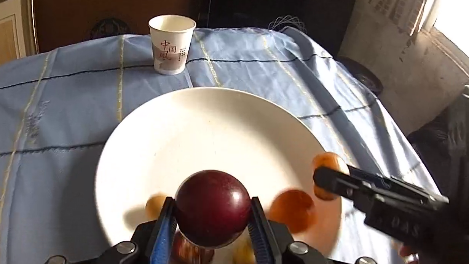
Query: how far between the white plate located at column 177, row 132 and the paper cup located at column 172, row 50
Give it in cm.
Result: 13.9
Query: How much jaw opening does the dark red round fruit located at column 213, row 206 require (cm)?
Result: 3.8
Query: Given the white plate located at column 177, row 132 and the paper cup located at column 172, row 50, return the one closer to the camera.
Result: white plate
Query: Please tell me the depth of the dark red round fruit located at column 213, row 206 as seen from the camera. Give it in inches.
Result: 4.1
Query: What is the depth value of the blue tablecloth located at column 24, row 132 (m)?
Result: 0.251
